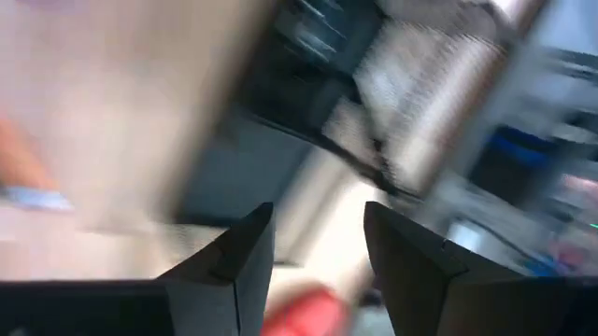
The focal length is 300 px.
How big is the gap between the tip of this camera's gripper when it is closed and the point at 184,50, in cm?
13.4

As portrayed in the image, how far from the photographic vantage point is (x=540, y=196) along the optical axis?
2062 millimetres

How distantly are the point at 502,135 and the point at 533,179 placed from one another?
0.37m

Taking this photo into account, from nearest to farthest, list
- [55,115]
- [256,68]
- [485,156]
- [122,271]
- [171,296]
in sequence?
[171,296], [55,115], [256,68], [122,271], [485,156]

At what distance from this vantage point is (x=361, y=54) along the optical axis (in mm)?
242

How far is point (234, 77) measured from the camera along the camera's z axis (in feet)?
0.66

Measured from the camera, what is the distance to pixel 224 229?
268 millimetres

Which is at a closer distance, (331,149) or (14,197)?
(14,197)

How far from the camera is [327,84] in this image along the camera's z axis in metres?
0.24

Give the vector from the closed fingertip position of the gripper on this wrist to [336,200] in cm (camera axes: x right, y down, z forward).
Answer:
(3.2, 1.5, 21.7)

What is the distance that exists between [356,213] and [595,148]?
2426 mm

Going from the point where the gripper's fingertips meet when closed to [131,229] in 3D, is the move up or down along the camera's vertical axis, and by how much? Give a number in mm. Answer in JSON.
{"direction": "down", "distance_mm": 26}

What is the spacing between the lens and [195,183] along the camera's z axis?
0.745ft

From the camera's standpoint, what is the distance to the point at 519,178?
214.5 cm

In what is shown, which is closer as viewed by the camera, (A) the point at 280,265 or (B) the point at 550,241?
(A) the point at 280,265

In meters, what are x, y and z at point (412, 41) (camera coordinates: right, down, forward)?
(0.102, -0.112, 0.267)

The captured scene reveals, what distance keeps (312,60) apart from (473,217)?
321.9 centimetres

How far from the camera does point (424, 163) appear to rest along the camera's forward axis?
0.38 metres

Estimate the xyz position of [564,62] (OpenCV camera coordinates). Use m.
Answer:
(2.013, -0.802, 2.266)

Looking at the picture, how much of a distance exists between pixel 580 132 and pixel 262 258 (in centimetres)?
291.2

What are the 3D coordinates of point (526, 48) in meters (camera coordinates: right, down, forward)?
(0.269, -0.141, 0.353)

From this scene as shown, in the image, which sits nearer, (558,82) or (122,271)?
(122,271)

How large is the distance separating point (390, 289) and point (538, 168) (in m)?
2.55

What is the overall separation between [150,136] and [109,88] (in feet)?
0.12

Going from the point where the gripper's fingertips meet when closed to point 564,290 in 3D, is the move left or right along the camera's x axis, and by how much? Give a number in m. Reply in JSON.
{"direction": "right", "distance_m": 0.024}

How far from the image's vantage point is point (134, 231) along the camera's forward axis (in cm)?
22.5

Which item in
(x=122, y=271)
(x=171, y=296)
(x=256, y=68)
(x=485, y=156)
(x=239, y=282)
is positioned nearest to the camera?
(x=171, y=296)
